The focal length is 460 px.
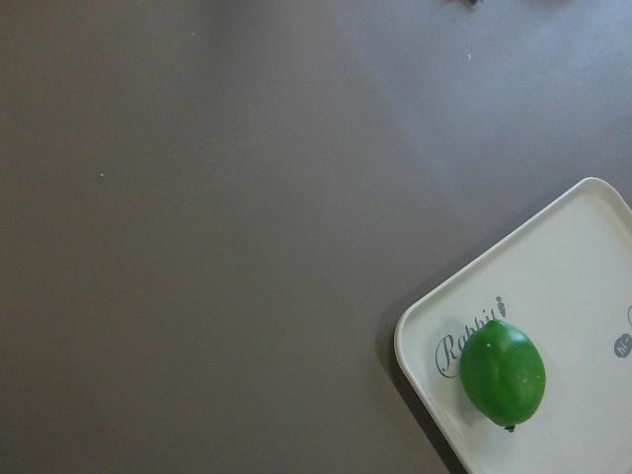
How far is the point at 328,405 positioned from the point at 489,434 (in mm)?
127

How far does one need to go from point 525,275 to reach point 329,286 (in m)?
0.18

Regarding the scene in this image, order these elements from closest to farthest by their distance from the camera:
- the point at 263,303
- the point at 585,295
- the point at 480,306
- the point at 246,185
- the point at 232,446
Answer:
the point at 232,446
the point at 263,303
the point at 246,185
the point at 480,306
the point at 585,295

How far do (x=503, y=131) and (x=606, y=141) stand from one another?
140 millimetres

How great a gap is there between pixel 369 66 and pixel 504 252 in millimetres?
205

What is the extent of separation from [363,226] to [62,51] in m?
0.26

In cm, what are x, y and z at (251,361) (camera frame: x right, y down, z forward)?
(-4.3, 8.0, 30.1)

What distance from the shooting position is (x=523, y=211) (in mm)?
422

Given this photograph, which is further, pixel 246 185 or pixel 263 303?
pixel 246 185

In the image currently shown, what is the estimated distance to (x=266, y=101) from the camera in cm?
37.1

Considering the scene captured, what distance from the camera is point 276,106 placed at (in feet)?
1.22

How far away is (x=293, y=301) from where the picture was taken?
12.74 inches

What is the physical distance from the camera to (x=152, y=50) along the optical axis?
0.35m

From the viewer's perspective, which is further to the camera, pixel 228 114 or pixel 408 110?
pixel 408 110

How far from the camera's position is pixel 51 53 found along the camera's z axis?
1.068ft

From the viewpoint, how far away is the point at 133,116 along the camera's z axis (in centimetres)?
33.0

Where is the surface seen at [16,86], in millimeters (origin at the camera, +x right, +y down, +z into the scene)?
(-204, -104, 310)

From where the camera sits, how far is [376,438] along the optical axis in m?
0.31

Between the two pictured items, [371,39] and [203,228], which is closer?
[203,228]

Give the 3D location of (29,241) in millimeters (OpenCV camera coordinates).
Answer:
(-176, 1, 281)

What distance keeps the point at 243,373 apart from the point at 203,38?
265mm

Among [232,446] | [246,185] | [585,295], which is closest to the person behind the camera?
[232,446]

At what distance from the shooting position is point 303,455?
0.960 ft
